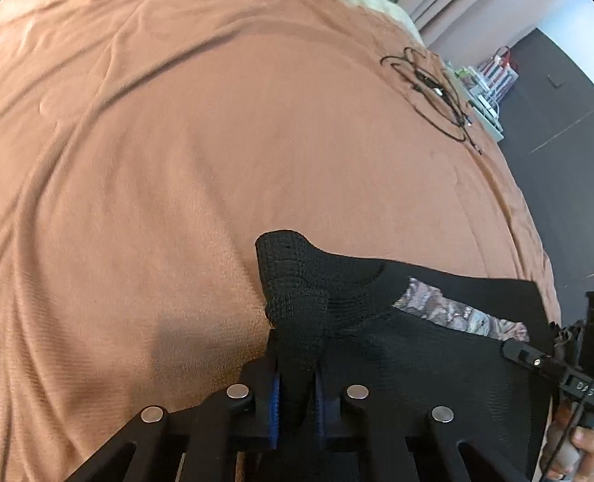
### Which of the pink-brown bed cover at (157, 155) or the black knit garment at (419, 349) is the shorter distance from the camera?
the pink-brown bed cover

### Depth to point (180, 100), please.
approx. 15.8 cm

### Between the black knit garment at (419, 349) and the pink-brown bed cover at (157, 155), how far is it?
approx. 19.7 cm

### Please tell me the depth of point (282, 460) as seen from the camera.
approx. 9.6 cm

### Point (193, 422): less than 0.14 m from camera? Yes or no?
yes

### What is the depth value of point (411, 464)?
approx. 4.3 cm

